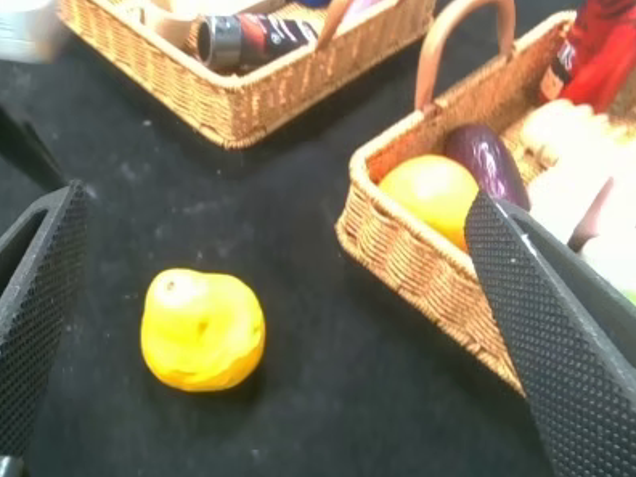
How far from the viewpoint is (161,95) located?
0.460 m

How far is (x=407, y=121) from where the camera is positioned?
37.7 cm

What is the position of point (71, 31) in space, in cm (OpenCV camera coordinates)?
(-26.4, -22.3, 52.3)

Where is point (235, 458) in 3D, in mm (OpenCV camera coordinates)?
(-47, 123, 290)

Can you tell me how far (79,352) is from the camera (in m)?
0.313

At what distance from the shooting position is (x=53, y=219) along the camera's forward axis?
0.100m

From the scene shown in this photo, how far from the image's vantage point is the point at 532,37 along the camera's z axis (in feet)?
1.491

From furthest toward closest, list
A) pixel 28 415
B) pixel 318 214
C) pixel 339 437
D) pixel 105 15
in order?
pixel 105 15 > pixel 318 214 > pixel 339 437 > pixel 28 415

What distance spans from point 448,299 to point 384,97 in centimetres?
23.9

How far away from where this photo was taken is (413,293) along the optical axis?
0.359 metres

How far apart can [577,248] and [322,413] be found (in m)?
0.194

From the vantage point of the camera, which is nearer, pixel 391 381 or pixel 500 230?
pixel 500 230

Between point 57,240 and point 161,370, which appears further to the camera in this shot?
point 161,370

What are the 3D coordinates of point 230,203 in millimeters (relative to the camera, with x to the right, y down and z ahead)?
(-69, -28, 403)

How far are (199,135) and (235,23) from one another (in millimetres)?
109

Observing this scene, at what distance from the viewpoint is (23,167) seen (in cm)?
29.4

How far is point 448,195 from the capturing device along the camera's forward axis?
331 mm

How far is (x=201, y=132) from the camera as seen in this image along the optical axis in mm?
445

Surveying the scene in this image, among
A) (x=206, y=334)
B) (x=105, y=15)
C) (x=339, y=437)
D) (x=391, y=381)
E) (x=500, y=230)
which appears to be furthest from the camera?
(x=105, y=15)

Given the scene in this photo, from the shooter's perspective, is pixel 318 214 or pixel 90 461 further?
pixel 318 214

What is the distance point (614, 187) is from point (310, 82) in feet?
0.787

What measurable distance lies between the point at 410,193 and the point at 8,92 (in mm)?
385

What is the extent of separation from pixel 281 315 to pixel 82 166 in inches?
8.33
